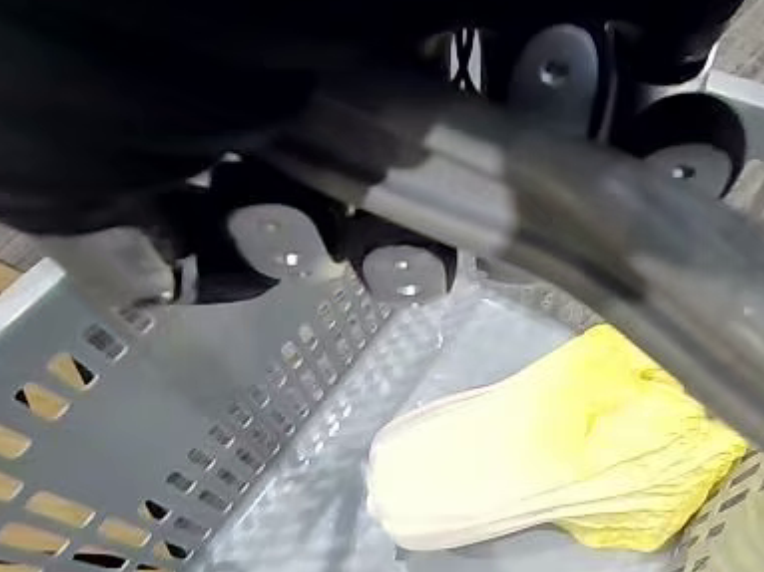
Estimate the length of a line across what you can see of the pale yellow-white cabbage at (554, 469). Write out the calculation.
Physical size ≈ 9.0 cm
Edge pixels: (511, 375), (591, 547)
Size in the image = √((591 − 511)² + (547 − 375)²) = 190 px
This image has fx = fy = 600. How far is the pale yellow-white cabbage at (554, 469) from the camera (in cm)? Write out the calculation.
Distance = focal length × physical size ÷ size in the image = 600 × 9.0 ÷ 190 = 28.4 cm
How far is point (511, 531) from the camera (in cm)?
29.0
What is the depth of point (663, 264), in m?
0.069
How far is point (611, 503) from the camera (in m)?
0.277
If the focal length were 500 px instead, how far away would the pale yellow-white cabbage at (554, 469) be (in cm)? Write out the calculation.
Distance = focal length × physical size ÷ size in the image = 500 × 9.0 ÷ 190 = 23.7 cm
